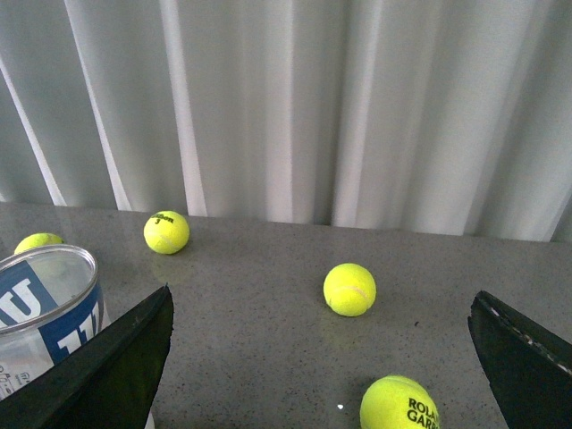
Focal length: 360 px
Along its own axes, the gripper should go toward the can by 12.8 cm left and 6.9 cm down.
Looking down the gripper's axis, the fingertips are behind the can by 5.1 cm.
